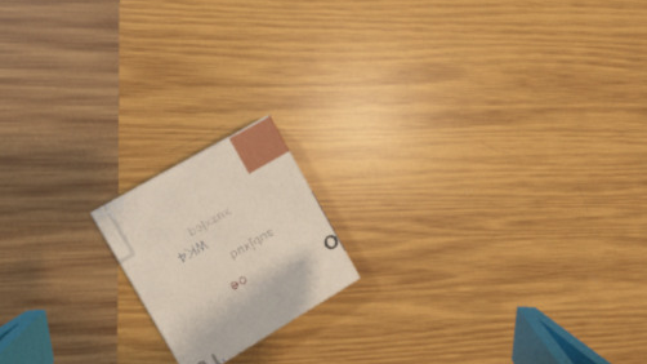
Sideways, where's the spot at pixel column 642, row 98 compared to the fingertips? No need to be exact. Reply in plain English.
7 in right, approximately.
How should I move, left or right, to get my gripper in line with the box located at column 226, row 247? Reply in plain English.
Left, as far as I can tell.
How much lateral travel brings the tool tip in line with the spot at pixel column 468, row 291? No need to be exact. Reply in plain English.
Should be 3 in right.
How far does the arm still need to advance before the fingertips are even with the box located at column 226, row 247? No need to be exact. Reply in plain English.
About 4 in.
